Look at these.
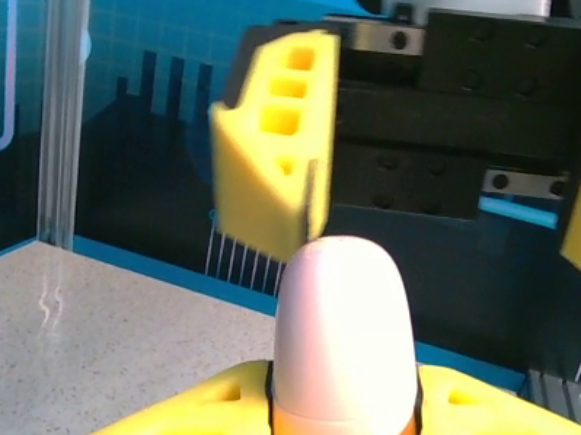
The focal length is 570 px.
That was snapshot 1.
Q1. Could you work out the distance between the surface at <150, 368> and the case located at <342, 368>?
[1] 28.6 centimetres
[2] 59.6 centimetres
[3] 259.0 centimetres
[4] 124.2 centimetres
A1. 2

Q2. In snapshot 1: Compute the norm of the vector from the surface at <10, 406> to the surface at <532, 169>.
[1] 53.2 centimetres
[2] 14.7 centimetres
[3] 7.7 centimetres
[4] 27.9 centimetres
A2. 1

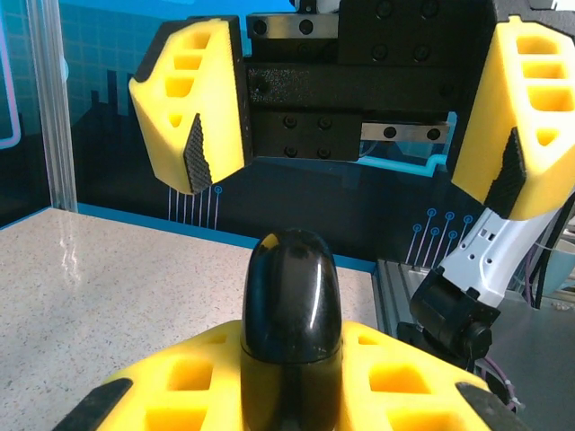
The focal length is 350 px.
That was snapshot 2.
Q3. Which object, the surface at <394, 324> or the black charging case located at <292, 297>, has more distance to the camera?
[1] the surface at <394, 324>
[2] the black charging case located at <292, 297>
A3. 1

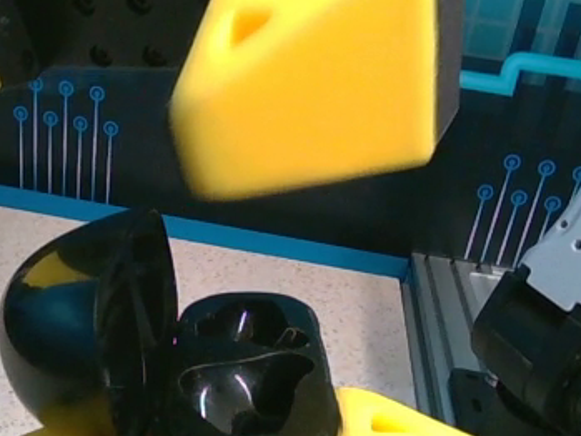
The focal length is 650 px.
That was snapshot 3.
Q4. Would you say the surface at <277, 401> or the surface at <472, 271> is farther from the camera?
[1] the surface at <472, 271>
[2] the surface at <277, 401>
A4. 1

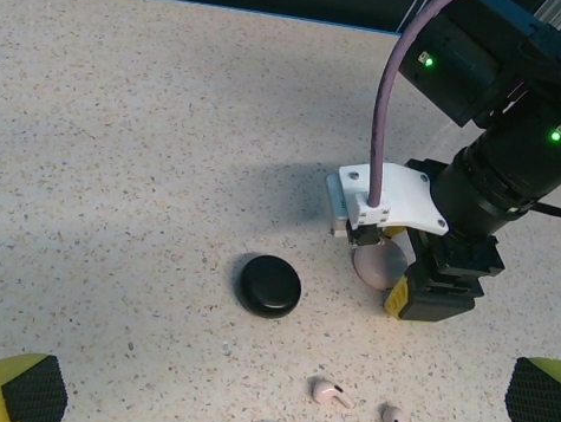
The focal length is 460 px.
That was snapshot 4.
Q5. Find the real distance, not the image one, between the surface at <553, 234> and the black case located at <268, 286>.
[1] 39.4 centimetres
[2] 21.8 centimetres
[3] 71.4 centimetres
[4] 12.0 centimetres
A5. 1

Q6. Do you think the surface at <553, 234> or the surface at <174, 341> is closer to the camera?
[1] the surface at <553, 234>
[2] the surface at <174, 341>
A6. 2

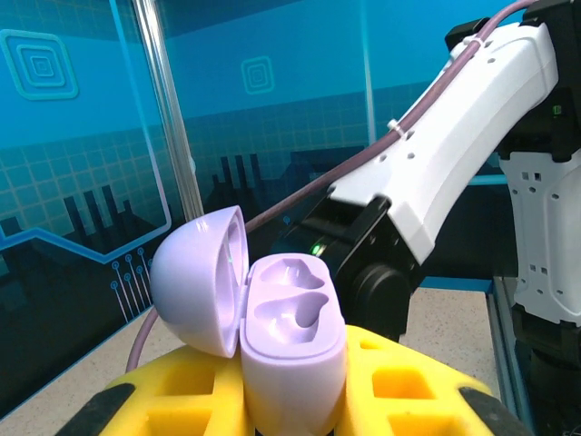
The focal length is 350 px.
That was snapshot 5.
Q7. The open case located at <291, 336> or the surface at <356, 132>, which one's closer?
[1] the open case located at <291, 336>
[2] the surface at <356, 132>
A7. 1

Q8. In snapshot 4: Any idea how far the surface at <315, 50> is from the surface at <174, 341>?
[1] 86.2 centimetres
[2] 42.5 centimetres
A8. 2

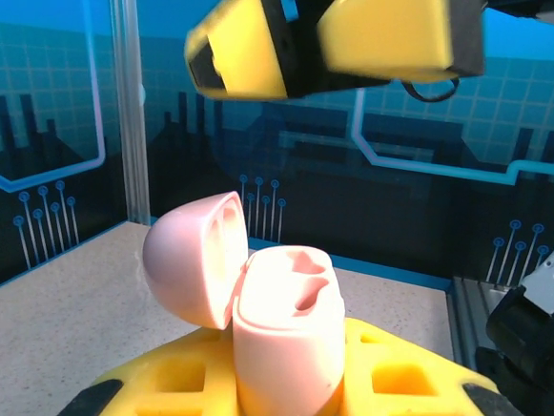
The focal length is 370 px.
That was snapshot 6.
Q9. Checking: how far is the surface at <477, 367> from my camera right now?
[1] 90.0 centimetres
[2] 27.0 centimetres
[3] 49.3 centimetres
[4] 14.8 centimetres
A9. 3

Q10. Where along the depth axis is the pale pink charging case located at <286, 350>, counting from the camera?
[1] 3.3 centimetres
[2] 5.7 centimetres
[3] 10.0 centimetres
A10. 2

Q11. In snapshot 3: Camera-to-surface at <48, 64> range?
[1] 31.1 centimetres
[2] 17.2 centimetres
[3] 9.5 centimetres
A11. 2

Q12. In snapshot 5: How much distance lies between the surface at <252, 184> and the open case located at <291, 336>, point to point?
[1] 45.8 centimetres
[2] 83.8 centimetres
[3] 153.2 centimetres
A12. 2

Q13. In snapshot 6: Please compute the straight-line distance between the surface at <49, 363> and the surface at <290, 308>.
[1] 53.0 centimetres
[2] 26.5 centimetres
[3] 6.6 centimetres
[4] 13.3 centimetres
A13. 1

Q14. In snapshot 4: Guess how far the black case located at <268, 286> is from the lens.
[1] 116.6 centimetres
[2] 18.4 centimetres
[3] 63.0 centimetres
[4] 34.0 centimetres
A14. 4

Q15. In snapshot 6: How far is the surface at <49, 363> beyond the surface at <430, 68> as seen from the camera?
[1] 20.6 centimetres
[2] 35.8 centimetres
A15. 2

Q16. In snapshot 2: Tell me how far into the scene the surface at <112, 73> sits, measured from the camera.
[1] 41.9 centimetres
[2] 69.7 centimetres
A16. 2

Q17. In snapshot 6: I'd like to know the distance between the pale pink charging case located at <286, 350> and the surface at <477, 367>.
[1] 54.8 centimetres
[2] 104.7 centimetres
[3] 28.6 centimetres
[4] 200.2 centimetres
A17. 1

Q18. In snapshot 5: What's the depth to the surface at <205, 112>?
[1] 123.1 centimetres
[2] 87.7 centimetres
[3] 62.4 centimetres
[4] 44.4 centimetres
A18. 2

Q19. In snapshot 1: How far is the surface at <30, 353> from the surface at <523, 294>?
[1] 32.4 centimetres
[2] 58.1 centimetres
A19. 2

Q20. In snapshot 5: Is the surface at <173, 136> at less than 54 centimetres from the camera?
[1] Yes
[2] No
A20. 2

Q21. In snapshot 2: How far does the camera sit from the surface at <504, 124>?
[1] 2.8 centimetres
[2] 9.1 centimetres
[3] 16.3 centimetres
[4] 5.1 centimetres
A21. 2

